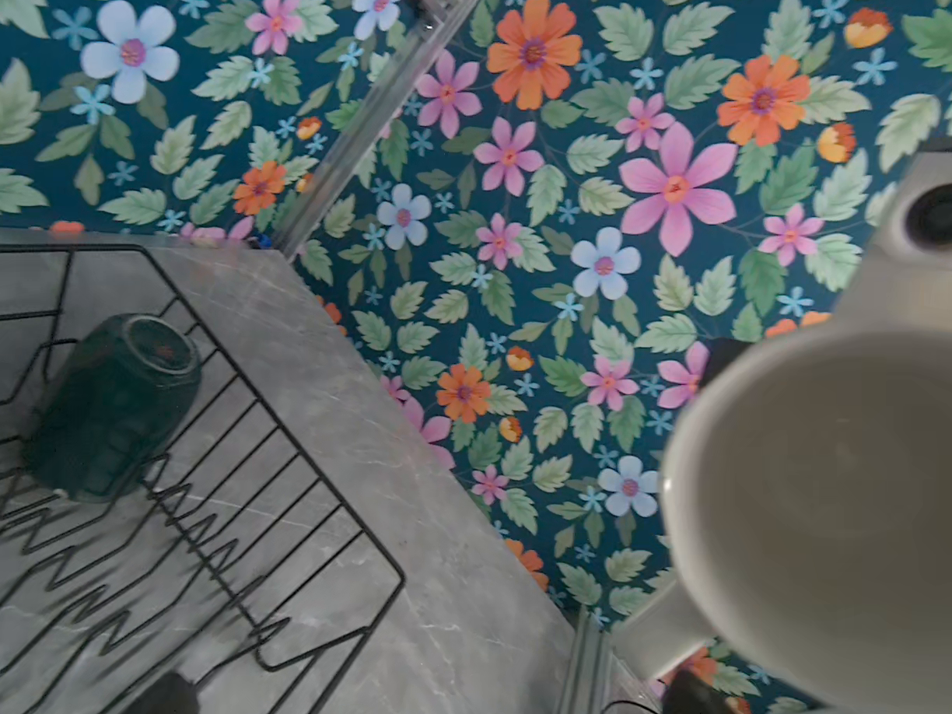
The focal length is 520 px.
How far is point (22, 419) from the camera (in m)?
0.386
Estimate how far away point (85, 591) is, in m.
0.350
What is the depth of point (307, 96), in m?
0.654
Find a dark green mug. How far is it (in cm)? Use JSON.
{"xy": [111, 409], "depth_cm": 32.3}
